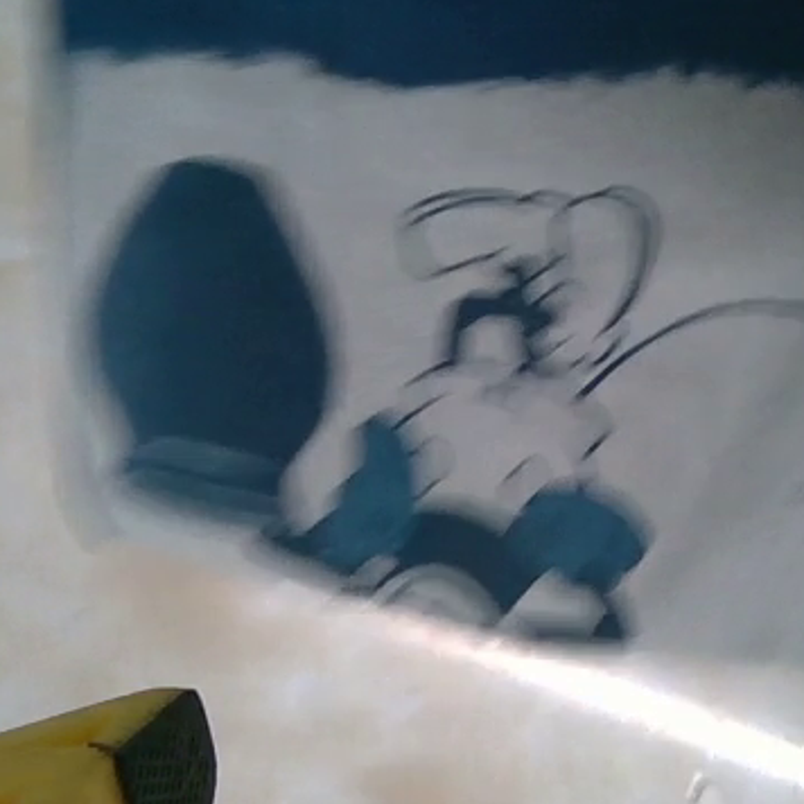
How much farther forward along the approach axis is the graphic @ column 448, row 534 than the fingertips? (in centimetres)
8.0 cm along the approach axis.
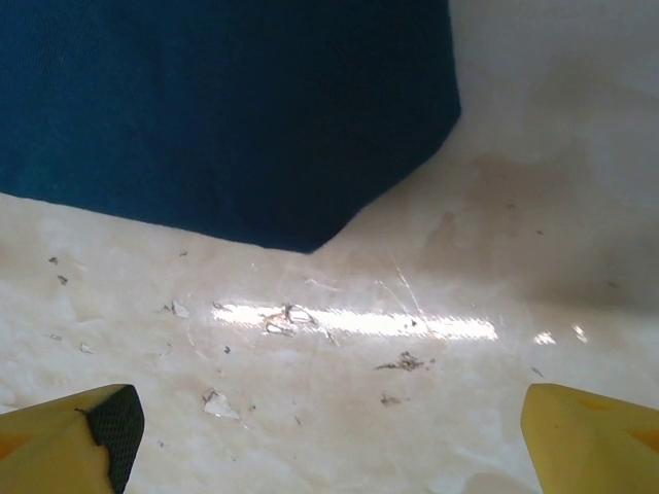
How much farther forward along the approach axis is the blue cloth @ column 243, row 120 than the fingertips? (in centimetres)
5.6 cm along the approach axis.
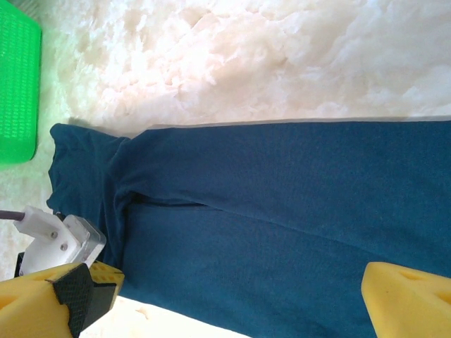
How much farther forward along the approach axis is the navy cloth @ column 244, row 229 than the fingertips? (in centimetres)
15.3 cm along the approach axis.
